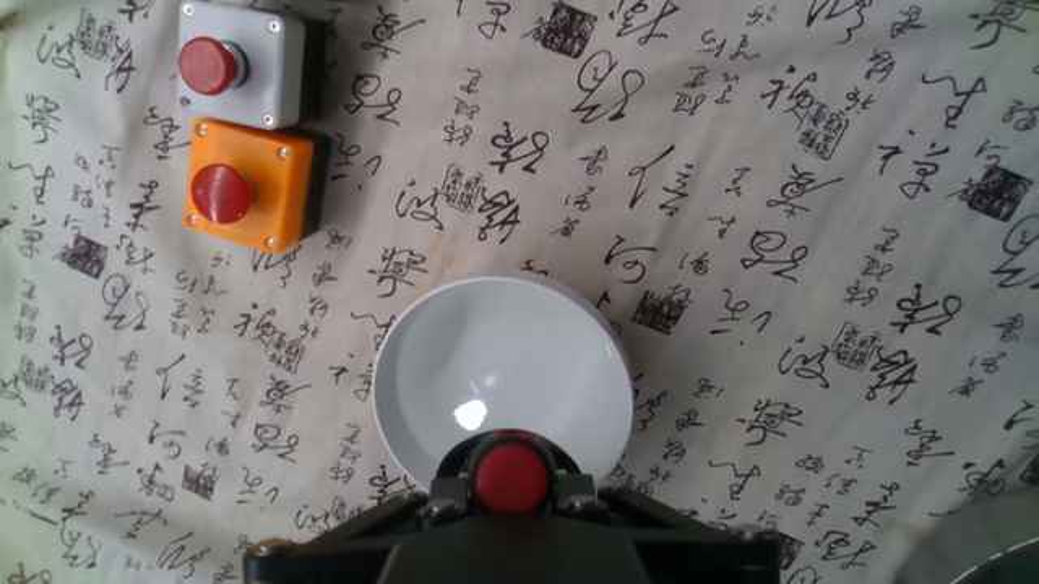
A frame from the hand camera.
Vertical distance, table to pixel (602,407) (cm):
4.5
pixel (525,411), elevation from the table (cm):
2.3
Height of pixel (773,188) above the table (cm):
0.0
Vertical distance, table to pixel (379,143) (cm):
0.0
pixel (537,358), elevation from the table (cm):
1.9
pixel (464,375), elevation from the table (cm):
2.3
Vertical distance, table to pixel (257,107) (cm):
6.1
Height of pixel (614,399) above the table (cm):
5.6
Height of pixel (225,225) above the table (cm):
7.7
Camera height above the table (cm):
52.5
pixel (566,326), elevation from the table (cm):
2.5
